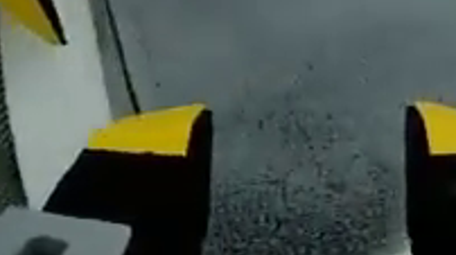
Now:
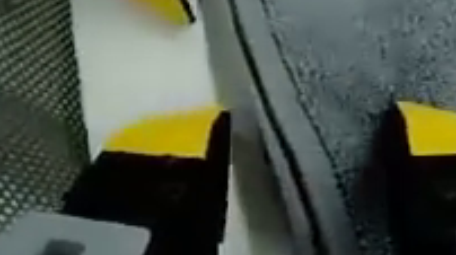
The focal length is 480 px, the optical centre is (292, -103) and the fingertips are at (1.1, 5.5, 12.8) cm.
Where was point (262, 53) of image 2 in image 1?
[145, 94]
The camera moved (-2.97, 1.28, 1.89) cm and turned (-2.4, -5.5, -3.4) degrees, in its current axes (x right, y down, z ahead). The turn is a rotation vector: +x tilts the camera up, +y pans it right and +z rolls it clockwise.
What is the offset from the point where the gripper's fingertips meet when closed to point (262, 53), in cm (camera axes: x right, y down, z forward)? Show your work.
Same point in image 1: (145, 94)
Lens distortion: too large to triangulate
Depth by eye ≈ 13.3 cm
Right of the camera ≈ -0.9 cm
Down from the camera ≈ 4.5 cm
Offset = (right, down, depth) - fingertips = (-0.9, 4.5, 13.3) - (1.1, 5.5, 12.8) = (-2.0, -1.0, 0.5) cm
Between the fingers? maybe
